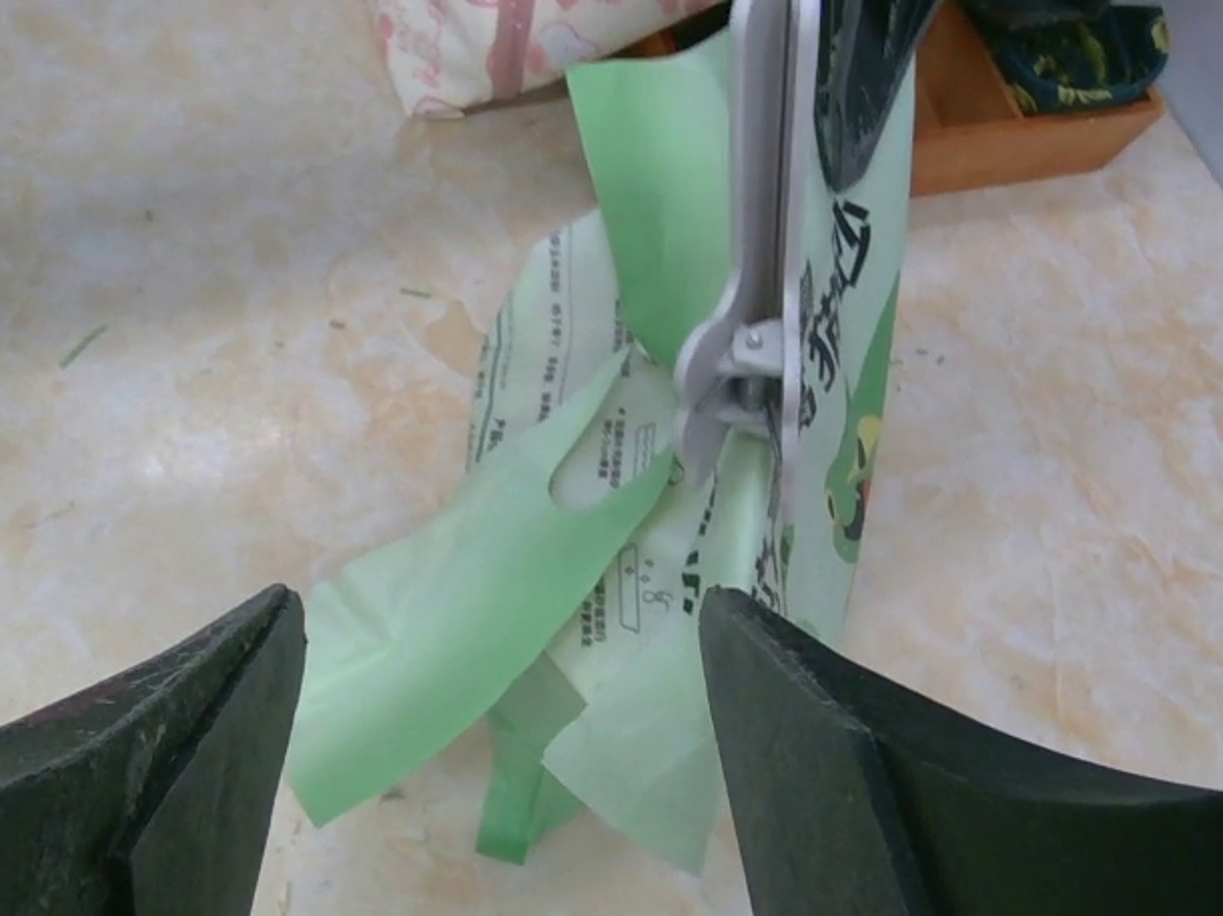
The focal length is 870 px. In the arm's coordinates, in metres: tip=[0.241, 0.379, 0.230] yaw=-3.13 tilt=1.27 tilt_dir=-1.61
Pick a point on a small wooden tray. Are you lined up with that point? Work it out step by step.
Small wooden tray: at (983, 145)
Where the gripper would land, going straight down: (459, 704)
Gap right in the image: about 0.259 m
Gap up in the image: about 0.288 m
Image right, in the arm's axes = (cos(yaw), sin(yaw)) = (cos(-3.13), sin(-3.13)) = (-1.000, -0.012)
Image up, in the arm's axes = (-sin(yaw), cos(yaw)) = (0.012, -1.000)
Move = gap right * image right + gap up * image up = 0.259 * (-1.000, -0.012) + 0.288 * (0.012, -1.000) = (-0.256, -0.291) m
New position = tip + move = (0.241, 0.379) + (-0.256, -0.291) = (-0.015, 0.088) m
Distance to move = sqrt((-0.256)^2 + (-0.291)^2) = 0.388 m
Lined up (within 0.02 m)? 0.388 >= 0.02, so no
